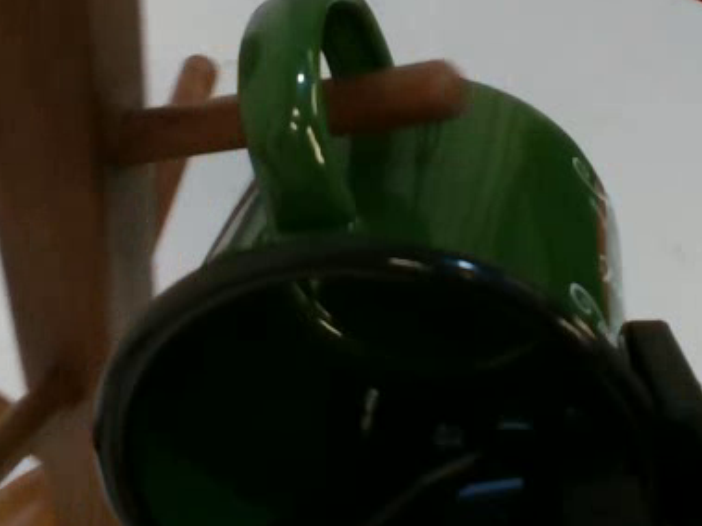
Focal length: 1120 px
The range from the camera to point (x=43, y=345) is 24.4 centimeters.
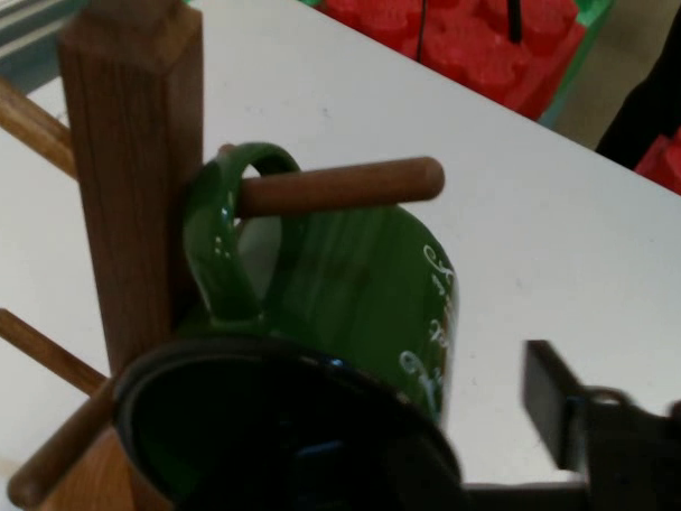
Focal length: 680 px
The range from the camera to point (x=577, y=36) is 99.3 centimeters.
